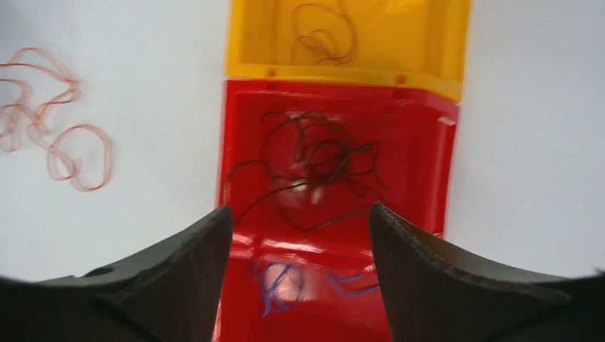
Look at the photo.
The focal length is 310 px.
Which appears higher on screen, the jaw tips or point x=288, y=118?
point x=288, y=118
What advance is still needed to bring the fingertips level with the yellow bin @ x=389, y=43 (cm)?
approximately 18.4 cm
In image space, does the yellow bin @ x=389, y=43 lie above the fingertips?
yes
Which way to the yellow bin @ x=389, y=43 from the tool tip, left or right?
right
